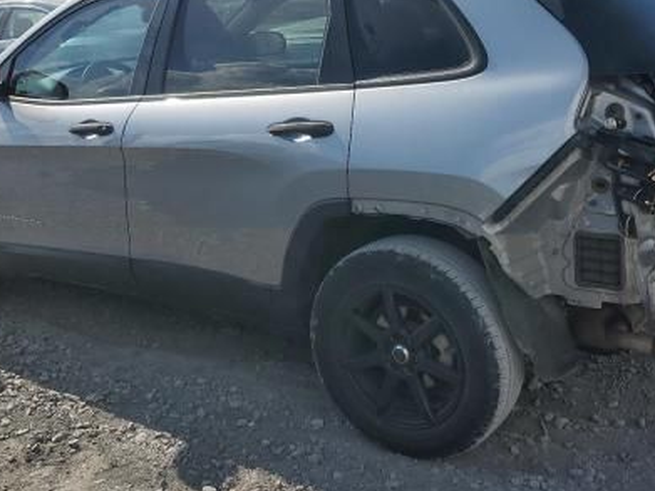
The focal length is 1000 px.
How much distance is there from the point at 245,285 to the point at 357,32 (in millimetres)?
1151

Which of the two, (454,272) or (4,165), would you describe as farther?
(4,165)

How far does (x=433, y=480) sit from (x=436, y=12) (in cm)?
172

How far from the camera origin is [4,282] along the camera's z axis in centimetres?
579

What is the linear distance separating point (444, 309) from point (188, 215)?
4.17 ft

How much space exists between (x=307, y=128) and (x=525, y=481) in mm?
1536

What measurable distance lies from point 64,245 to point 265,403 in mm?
1292

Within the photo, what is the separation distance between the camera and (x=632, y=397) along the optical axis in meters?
4.22

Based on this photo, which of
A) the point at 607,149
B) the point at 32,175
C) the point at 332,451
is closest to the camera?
the point at 607,149

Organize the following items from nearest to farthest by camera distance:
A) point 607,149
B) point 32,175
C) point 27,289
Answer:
point 607,149 → point 32,175 → point 27,289

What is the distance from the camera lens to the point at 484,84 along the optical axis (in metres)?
3.45

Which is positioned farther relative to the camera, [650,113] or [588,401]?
[588,401]

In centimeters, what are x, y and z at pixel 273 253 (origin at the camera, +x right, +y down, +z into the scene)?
(-22, 3, 403)

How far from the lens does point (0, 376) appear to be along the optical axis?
4.79 m

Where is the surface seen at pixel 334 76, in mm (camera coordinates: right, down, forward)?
(26, -656, 3850)

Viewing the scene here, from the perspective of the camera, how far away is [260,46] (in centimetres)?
411

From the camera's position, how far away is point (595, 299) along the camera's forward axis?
340cm

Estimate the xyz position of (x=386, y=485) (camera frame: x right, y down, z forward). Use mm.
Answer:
(215, 874, 3691)

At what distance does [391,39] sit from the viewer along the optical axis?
376 centimetres

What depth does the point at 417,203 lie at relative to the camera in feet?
11.7

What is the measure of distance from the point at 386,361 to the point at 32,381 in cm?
186

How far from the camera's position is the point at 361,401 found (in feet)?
12.8

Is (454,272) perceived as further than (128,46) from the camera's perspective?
No
